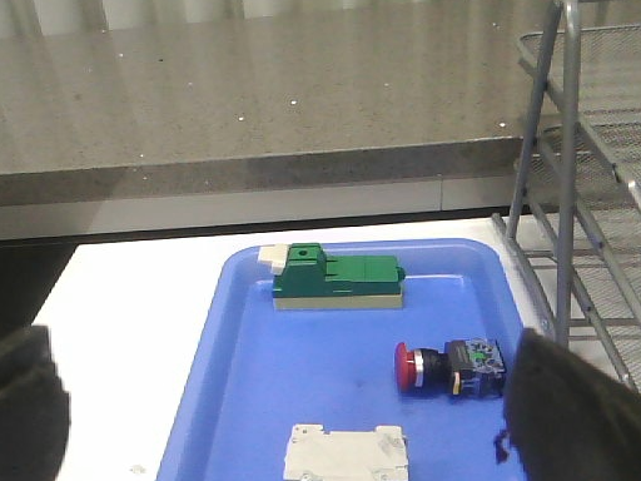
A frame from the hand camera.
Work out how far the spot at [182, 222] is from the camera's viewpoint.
Estimated at 70.0 cm.
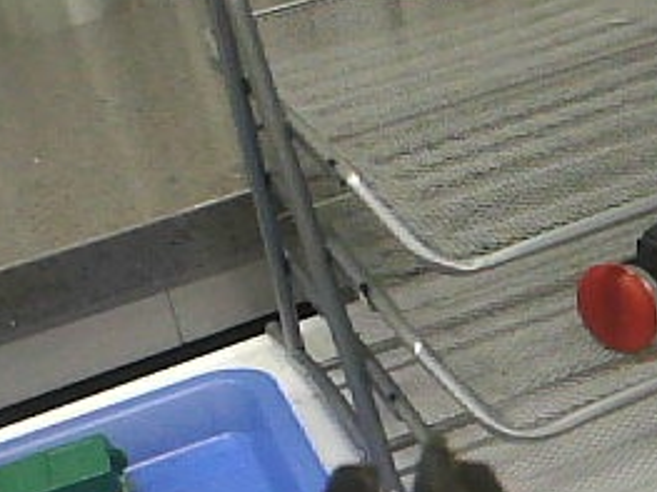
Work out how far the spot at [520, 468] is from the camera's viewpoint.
Estimated at 56.8 cm.
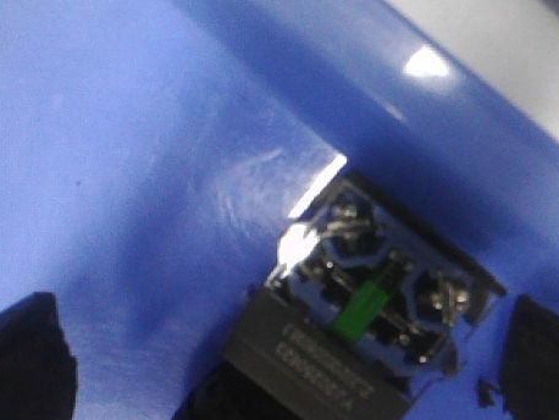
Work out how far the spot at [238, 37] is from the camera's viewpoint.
Estimated at 12.5 cm.
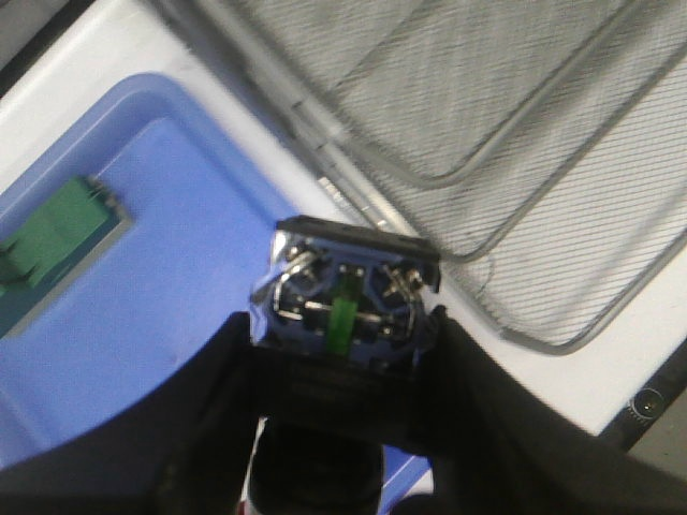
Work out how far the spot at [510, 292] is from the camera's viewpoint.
Estimated at 35.4 cm.
